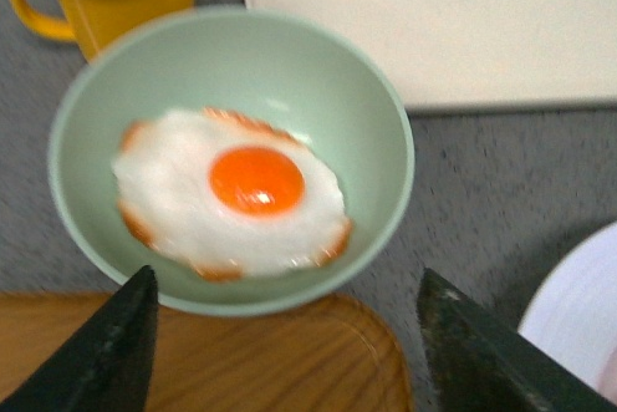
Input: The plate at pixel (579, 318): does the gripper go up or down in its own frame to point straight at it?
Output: down
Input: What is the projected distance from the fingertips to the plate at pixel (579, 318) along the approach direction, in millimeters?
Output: 57
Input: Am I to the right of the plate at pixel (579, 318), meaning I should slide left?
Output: no
